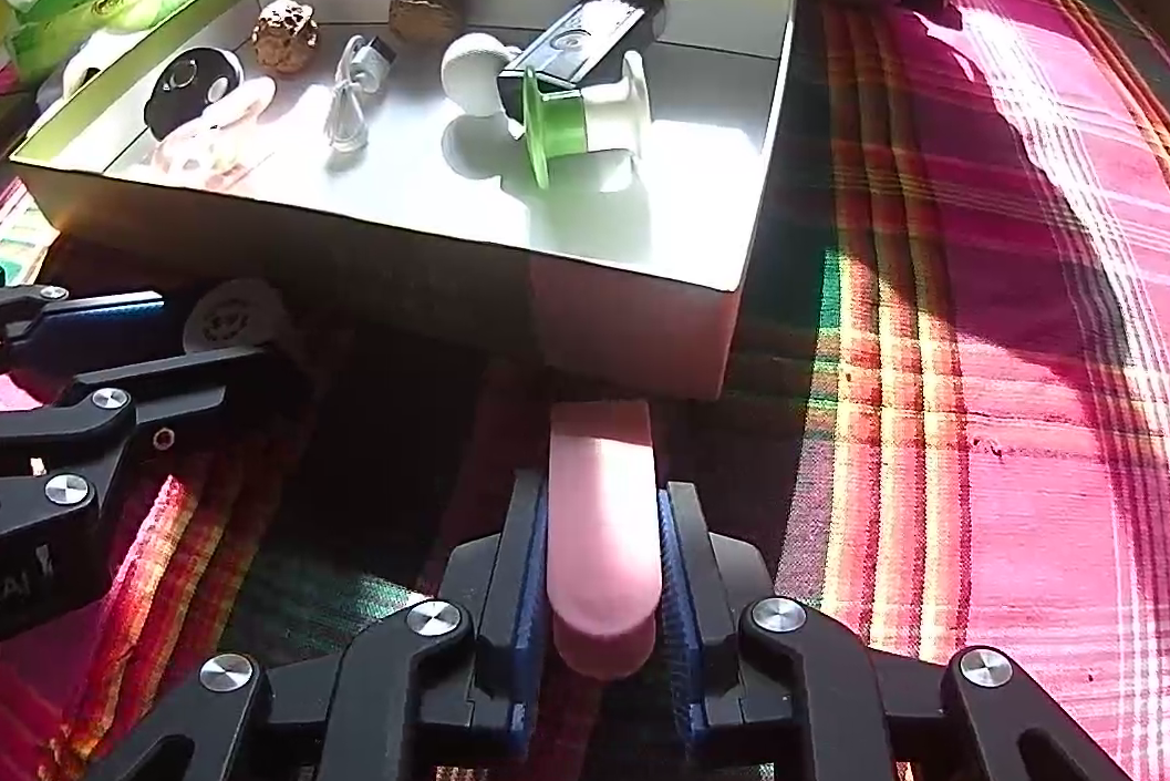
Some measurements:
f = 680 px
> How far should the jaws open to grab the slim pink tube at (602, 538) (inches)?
0.7 in
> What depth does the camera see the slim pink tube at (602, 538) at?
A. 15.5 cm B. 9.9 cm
B
